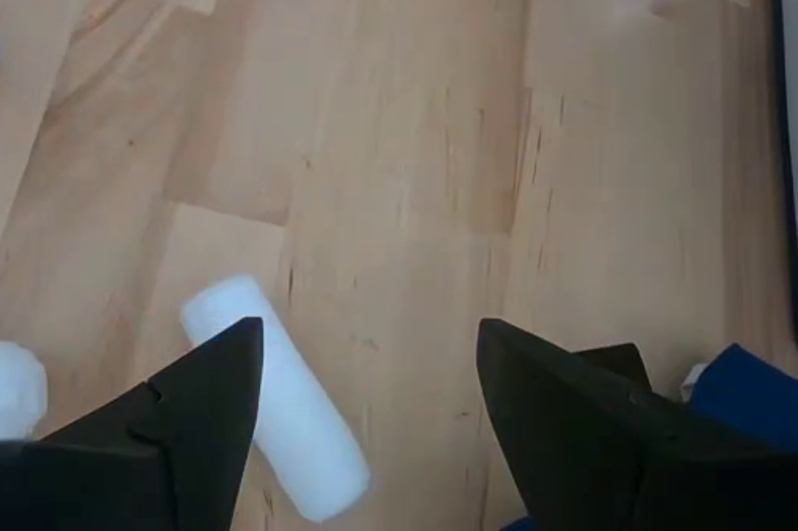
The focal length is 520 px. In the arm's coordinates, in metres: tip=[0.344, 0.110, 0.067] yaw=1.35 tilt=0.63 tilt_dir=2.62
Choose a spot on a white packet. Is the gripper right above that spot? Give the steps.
White packet: pixel (275, 395)
Spot straight below the gripper: (311, 350)
Error right in the picture: about -0.013 m
Error up in the picture: about -0.015 m
Picture right, in the arm's axes = (cos(yaw), sin(yaw)) = (cos(1.35), sin(1.35)) = (0.219, 0.976)
Picture up, in the arm's axes = (-sin(yaw), cos(yaw)) = (-0.976, 0.219)
Move = error right * picture right + error up * picture up = -0.013 * (0.219, 0.976) + (-0.015) * (-0.976, 0.219) = (0.012, -0.016) m
Target = tip + move = (0.344, 0.110) + (0.012, -0.016) = (0.356, 0.094) m
Distance to move = sqrt(0.012^2 + (-0.016)^2) = 0.02000 m
Lined up (within 0.02 m)? 0.02000 >= 0.02, so no
